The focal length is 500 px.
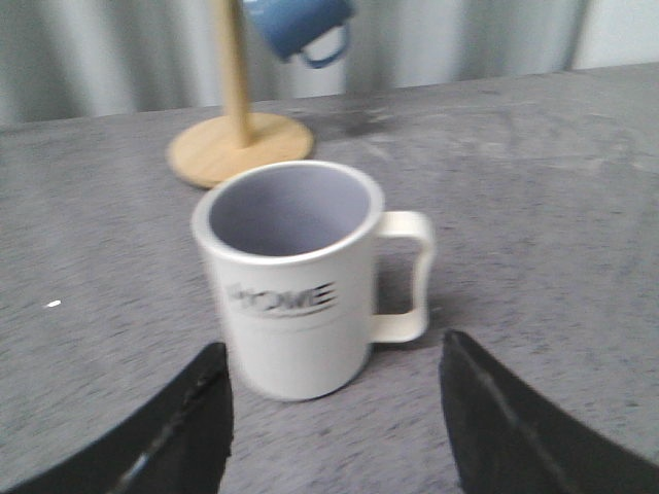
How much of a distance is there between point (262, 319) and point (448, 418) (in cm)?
12.0

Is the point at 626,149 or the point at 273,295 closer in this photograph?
the point at 273,295

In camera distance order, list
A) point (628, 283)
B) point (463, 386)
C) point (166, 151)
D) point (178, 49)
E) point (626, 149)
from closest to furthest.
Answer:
point (463, 386) < point (628, 283) < point (626, 149) < point (166, 151) < point (178, 49)

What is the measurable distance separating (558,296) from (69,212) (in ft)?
1.22

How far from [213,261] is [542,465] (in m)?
0.16

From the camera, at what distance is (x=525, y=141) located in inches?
18.26

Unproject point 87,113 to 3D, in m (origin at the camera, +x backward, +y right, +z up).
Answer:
(-0.592, -0.288, 0.143)

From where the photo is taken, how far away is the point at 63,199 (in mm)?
432

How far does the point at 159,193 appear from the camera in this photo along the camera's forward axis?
428 mm

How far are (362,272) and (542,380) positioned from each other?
0.11m

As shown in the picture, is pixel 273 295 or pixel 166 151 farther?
pixel 166 151

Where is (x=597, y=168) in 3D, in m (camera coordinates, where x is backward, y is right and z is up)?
(-0.416, 0.216, 0.056)

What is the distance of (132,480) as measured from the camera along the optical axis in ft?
0.21

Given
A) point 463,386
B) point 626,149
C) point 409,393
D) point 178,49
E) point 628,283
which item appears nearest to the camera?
point 463,386

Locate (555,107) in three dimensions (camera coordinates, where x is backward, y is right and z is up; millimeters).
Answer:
(-518, 226, 132)

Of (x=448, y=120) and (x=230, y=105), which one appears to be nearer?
(x=230, y=105)

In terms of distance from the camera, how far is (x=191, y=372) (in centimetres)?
9.7

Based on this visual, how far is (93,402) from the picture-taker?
263 millimetres

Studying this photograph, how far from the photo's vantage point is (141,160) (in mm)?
482

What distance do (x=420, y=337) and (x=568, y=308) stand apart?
8.9 centimetres

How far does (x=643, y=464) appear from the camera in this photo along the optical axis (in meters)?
0.07

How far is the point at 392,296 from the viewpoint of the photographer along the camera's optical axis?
0.31 metres

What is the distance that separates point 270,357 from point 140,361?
9.4 cm
